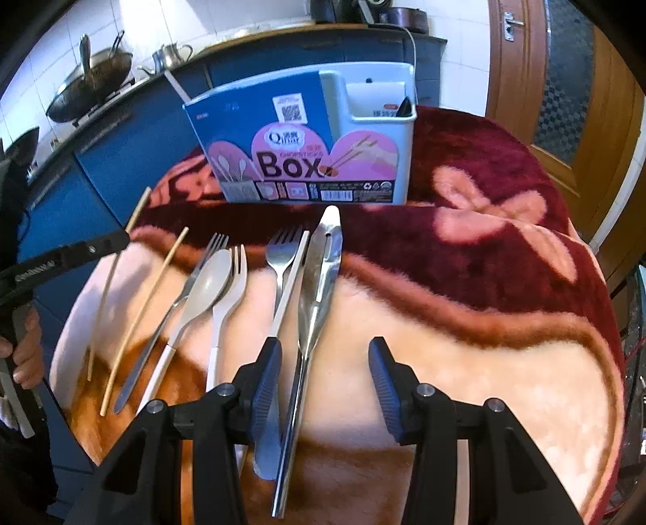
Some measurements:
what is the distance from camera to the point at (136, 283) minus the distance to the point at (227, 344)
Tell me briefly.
by 5 centimetres
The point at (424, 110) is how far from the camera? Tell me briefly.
34 centimetres from the camera.
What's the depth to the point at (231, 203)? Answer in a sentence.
That's 23 centimetres.
